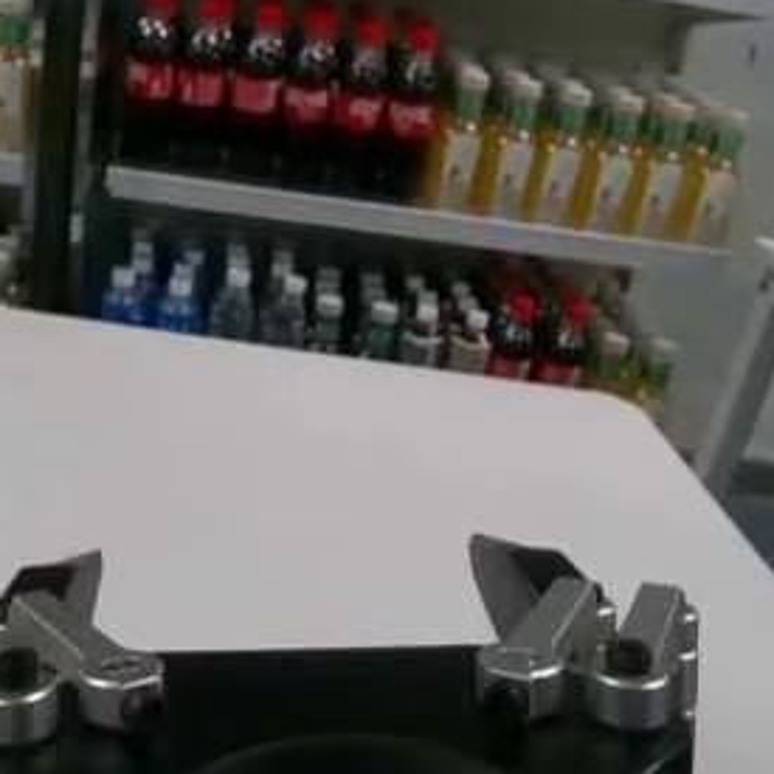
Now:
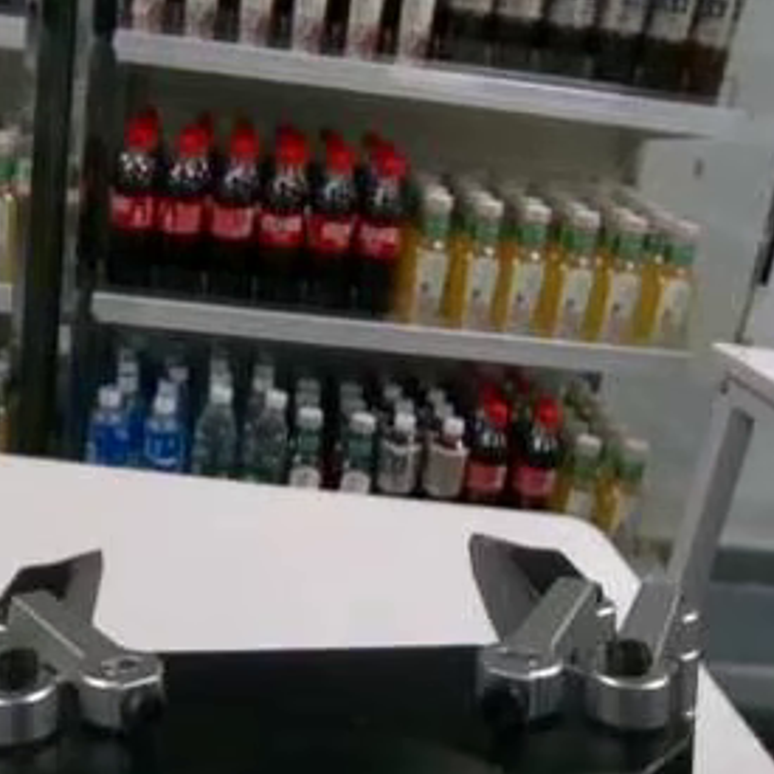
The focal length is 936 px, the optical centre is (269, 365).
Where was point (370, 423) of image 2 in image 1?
[391, 313]
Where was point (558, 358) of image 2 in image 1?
[591, 251]
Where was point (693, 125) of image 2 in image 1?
[750, 4]
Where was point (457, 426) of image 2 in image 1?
[481, 319]
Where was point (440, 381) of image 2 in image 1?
[465, 273]
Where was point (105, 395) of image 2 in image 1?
[119, 275]
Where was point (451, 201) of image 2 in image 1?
[487, 80]
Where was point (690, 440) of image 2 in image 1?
[722, 342]
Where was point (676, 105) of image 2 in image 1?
out of view
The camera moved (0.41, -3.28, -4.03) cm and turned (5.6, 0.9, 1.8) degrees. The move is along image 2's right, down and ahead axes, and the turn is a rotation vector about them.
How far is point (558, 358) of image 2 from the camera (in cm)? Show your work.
In image 1: (591, 251)
Lens distortion: small
Without the rotation = (591, 251) rotated by (-5.6, -0.9, -1.8) degrees = (570, 334)
Parallax in y = 334 - 358 = -24 px
Pixels from centre = 334 - 365 = -31 px
Depth = (focal length * move down - pixels from centre * move ahead) / parallax = (936 * (-3.28) - (-31) * (-4.03)) / (-24) = (-3070.08 - 124.93) / (-24) = -3195.01 / (-24) = 133.1 cm
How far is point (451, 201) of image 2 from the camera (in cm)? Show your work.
In image 1: (487, 80)
Lens distortion: small
Without the rotation = (487, 80) rotated by (-5.6, -0.9, -1.8) degrees = (459, 172)
Parallax in y = 172 - 201 = -29 px
Pixels from centre = 172 - 365 = -193 px
Depth = (focal length * move down - pixels from centre * move ahead) / parallax = (936 * (-3.28) - (-193) * (-4.03)) / (-29) = (-3070.08 - 777.79) / (-29) = -3847.87 / (-29) = 132.7 cm
